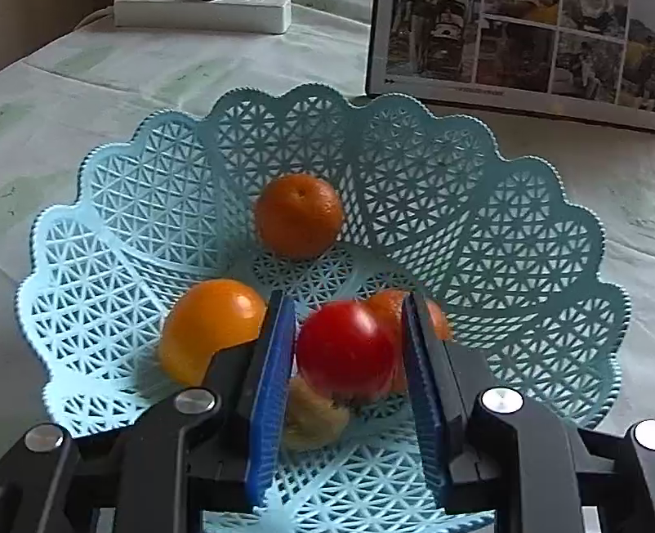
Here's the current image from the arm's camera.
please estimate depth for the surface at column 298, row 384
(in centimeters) Approximately 16.2 centimeters
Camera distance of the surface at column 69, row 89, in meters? Approximately 0.344 meters
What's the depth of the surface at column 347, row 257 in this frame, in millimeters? Approximately 239 millimeters
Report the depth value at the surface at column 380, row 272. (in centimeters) Approximately 23.3 centimeters
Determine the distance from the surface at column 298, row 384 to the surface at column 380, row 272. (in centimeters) Approximately 8.6 centimeters
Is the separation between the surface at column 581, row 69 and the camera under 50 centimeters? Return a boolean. True
